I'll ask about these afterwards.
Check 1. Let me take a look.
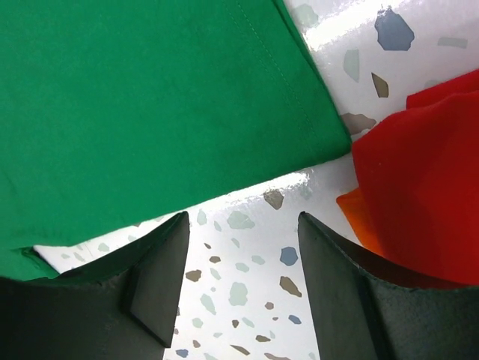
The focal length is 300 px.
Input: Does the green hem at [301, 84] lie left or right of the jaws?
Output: Right.
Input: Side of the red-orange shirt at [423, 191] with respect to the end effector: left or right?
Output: Right.
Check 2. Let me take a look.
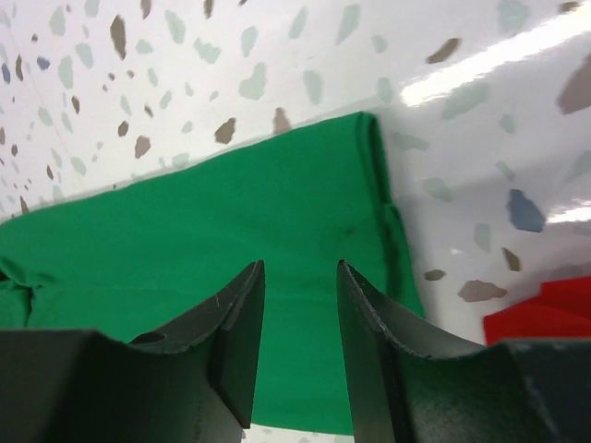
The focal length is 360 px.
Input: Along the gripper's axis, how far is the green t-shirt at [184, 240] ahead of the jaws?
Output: 70 mm.
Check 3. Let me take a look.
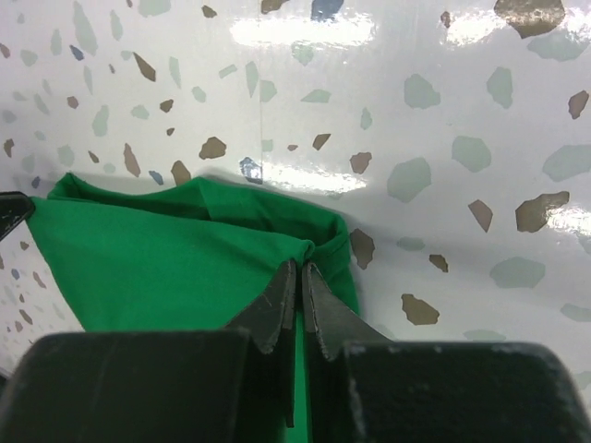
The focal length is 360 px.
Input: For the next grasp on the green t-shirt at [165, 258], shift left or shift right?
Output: Left.
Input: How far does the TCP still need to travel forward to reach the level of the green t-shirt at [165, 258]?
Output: 39 mm.
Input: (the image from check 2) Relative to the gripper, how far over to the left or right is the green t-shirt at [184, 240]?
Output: 79 mm to the left.
